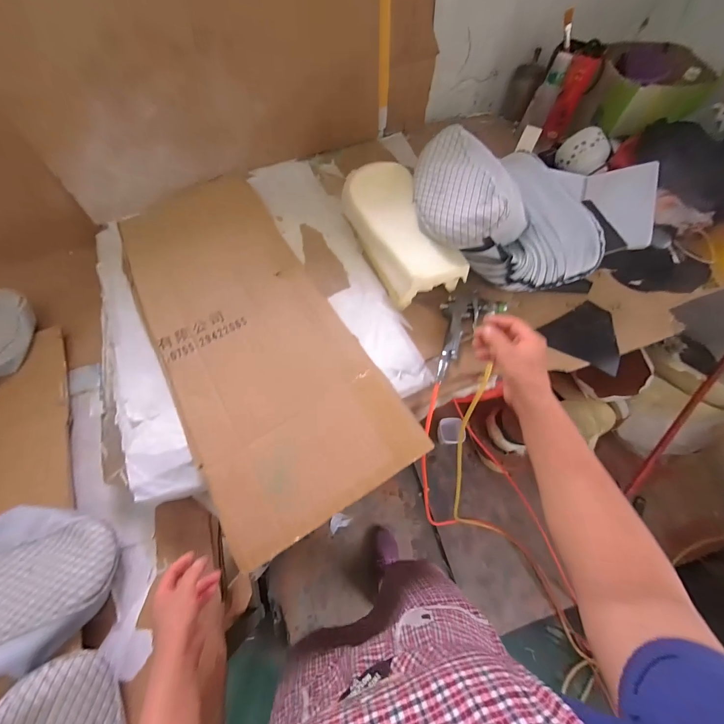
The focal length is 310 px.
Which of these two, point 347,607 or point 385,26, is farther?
point 347,607

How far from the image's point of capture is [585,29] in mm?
997

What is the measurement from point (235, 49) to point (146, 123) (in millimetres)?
270

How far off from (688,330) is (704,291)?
1.785 ft

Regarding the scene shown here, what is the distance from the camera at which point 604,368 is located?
2.085 feet

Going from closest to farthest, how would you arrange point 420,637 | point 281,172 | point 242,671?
1. point 420,637
2. point 281,172
3. point 242,671

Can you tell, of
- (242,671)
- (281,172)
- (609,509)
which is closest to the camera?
(609,509)

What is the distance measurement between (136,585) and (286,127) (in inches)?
42.70

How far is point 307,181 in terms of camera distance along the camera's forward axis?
2.861ft

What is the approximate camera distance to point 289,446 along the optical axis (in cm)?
58.5

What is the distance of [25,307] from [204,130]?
62.8 centimetres

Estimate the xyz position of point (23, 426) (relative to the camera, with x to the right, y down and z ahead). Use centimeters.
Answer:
(-75.4, 14.3, 69.5)

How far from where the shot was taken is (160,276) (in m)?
0.724

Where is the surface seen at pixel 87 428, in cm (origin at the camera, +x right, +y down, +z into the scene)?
(-61.4, 14.9, 70.0)

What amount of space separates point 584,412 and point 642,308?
0.600m

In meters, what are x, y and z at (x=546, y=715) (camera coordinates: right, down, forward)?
(0.119, 0.229, 0.207)

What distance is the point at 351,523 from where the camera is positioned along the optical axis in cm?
117.5

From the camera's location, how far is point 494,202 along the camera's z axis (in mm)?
545

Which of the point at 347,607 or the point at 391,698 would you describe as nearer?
the point at 391,698

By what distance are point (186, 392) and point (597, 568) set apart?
664 millimetres

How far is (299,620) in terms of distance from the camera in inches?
41.11

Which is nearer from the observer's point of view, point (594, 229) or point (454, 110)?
point (594, 229)

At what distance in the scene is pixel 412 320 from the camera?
699 mm
